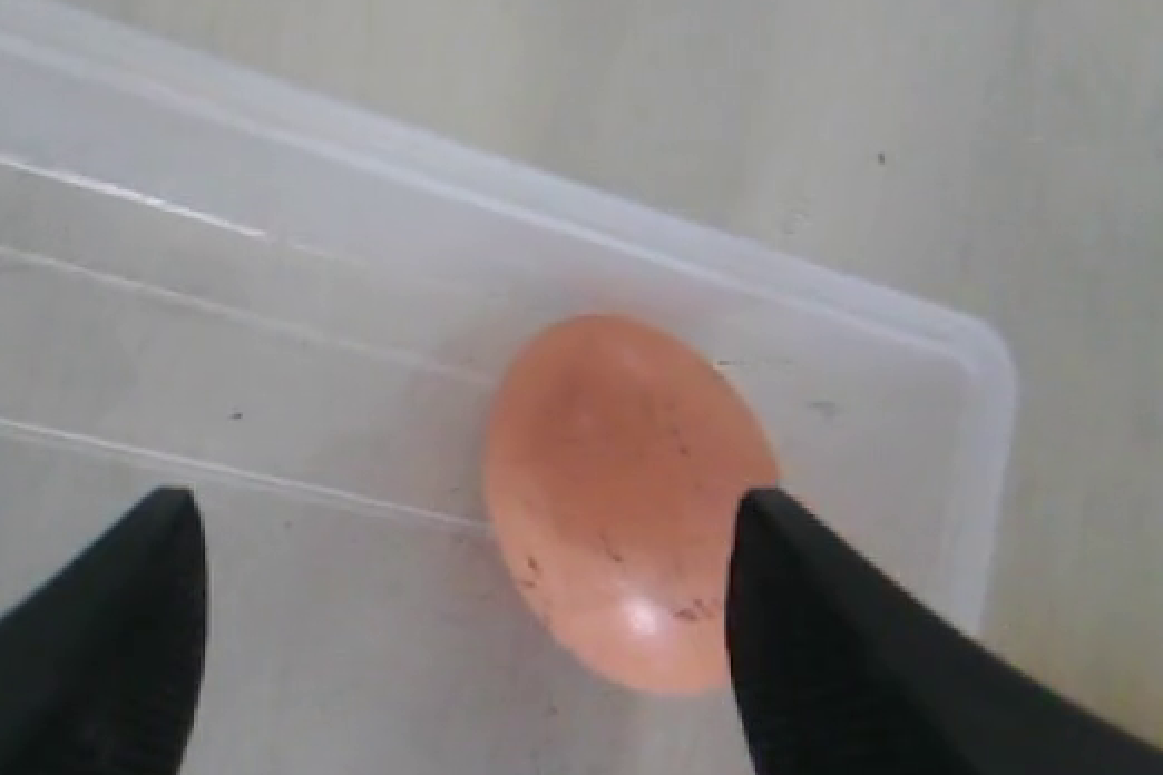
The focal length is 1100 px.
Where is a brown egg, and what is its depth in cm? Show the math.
Location: (627, 453)
Edge pixels: (581, 658), (662, 332)
Apparent span = √((662 − 581)² + (658 − 332)²) = 336 px
Real span ≈ 5.0 cm
Depth = focal length × real span ÷ apparent span = 1100 × 5.0 ÷ 336 = 16.4 cm
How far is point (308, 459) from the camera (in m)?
0.181
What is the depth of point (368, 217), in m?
0.189
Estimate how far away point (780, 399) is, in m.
0.215
